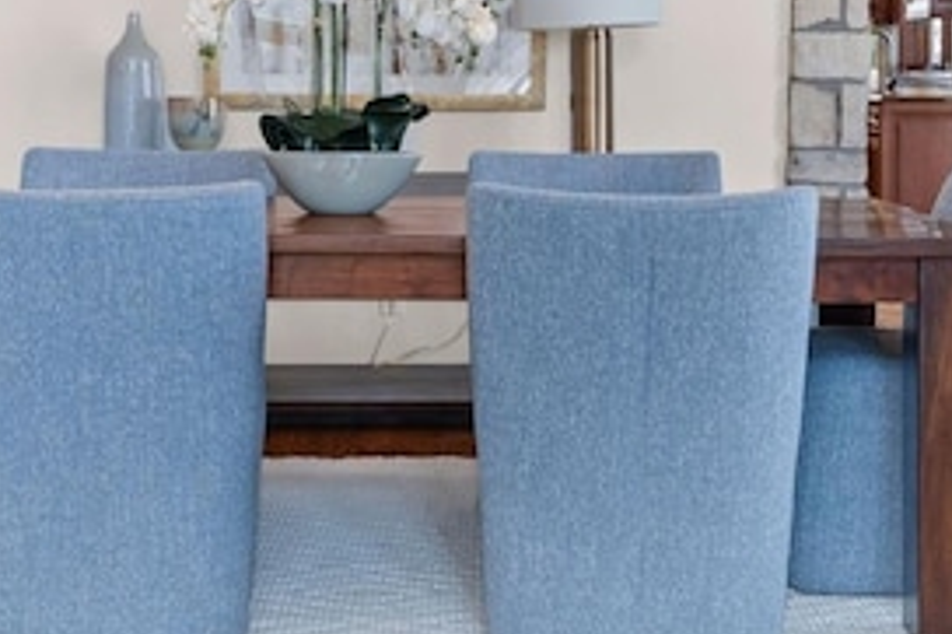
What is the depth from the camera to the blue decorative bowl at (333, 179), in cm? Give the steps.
Opposite edges: (267, 162), (418, 162)
Physical size parallel to the image plane ≈ 27.9 cm
Size in the image = 418 - 267 = 151 px
Focal length ≈ 1650 px
Distance from the camera = focal length * physical size / size in the image = 1650 * 27.9 / 151 = 304.9 cm
